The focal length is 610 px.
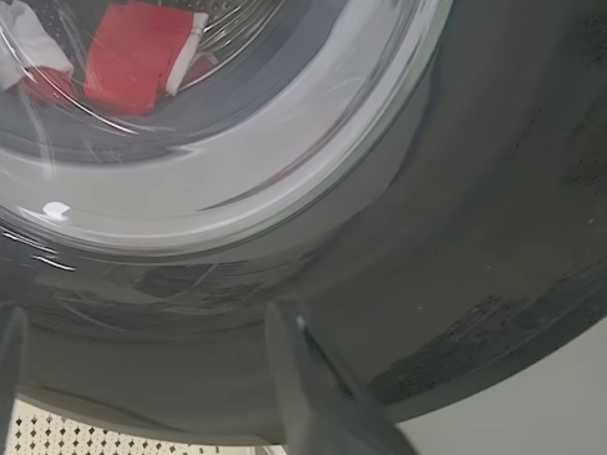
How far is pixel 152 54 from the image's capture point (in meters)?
0.432

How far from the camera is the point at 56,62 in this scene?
396mm

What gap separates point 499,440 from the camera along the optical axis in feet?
2.405

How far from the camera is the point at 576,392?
2.764ft

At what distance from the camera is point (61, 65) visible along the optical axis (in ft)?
1.308

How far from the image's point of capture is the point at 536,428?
0.769 m
